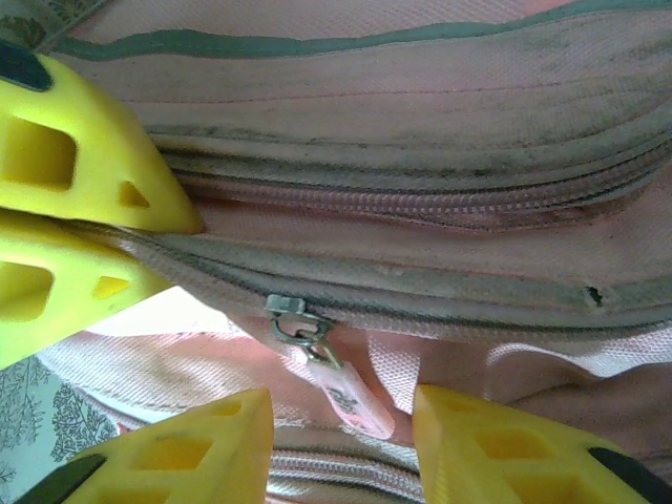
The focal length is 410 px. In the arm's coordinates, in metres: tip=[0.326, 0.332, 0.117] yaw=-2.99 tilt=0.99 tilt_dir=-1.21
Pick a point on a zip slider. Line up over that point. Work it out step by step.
Zip slider: pixel (358, 406)
Spot straight below the gripper: (344, 407)
Error right in the picture ≈ 0.004 m
Error up in the picture ≈ -0.001 m
Picture right, in the arm's axes = (cos(yaw), sin(yaw)) = (cos(-2.99), sin(-2.99)) = (-0.989, -0.151)
Picture up, in the arm's axes = (-sin(yaw), cos(yaw)) = (0.151, -0.989)
Move = error right · picture right + error up · picture up = 0.004 · (-0.989, -0.151) + (-0.001) · (0.151, -0.989) = (-0.004, 0.000) m
New position = tip + move = (0.326, 0.332) + (-0.004, 0.000) = (0.322, 0.332) m
Distance to move = √((-0.004)² + 0.000²) = 0.004 m
Already lined up (within 0.02 m)? 0.004 < 0.02, so yes
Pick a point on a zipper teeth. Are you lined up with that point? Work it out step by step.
Zipper teeth: pixel (330, 467)
Spot straight below the gripper: (344, 407)
Error right in the picture ≈ -0.008 m
Error up in the picture ≈ -0.012 m
Picture right, in the arm's axes = (cos(yaw), sin(yaw)) = (cos(-2.99), sin(-2.99)) = (-0.989, -0.151)
Picture up, in the arm's axes = (-sin(yaw), cos(yaw)) = (0.151, -0.989)
Move = error right · picture right + error up · picture up = -0.008 · (-0.989, -0.151) + (-0.012) · (0.151, -0.989) = (0.006, 0.013) m
New position = tip + move = (0.326, 0.332) + (0.006, 0.013) = (0.332, 0.345) m
Distance to move = √(0.006² + 0.013²) = 0.014 m
Lined up (within 0.02 m)? 0.014 < 0.02, so yes
